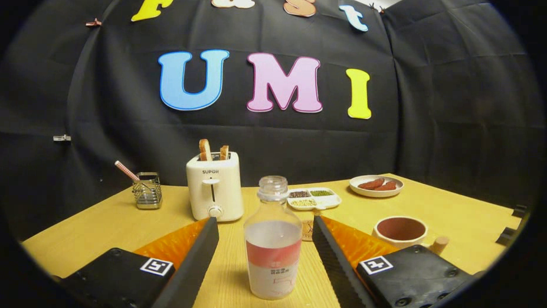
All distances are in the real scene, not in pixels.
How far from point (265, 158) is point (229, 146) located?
159 mm

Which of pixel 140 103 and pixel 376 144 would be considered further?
pixel 376 144

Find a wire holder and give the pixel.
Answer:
(147, 191)

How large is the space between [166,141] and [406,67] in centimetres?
146.4

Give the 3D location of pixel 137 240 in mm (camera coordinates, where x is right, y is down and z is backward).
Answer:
(-278, 212, -287)

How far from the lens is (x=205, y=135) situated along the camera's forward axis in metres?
0.722

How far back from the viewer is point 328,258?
0.102 metres

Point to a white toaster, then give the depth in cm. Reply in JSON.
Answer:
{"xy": [214, 185], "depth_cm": 39.9}

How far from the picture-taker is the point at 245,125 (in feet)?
2.499

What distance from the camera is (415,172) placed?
3.188 ft

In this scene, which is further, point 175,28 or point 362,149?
point 362,149

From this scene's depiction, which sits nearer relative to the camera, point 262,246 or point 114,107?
point 262,246

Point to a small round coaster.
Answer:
[307, 229]

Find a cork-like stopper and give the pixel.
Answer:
[439, 244]

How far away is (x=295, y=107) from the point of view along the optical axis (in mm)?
815

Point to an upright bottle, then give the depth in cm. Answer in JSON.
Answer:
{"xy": [272, 243], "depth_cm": 16.2}

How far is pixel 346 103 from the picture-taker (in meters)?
0.892

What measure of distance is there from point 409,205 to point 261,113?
0.667 m

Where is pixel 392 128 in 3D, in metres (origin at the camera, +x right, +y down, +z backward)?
(0.721, -0.163, -1.008)

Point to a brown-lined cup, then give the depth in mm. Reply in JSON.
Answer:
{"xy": [400, 229], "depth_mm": 222}

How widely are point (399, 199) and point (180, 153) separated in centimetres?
80.3

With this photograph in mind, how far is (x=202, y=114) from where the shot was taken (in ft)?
2.330

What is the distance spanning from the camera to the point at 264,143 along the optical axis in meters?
0.790
